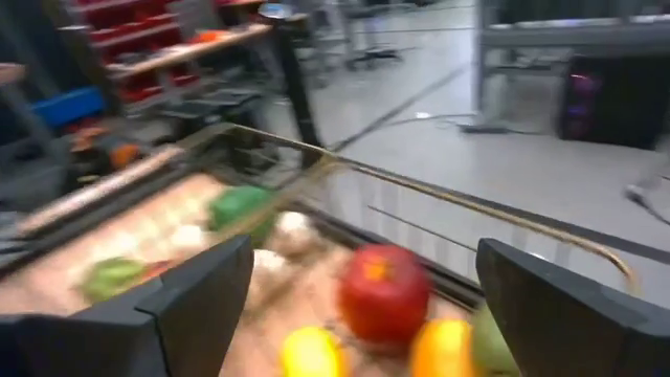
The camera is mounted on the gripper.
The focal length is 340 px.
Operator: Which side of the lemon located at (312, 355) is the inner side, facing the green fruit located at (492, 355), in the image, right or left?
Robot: right
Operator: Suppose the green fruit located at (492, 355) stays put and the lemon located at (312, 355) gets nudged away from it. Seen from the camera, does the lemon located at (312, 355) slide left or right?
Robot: left
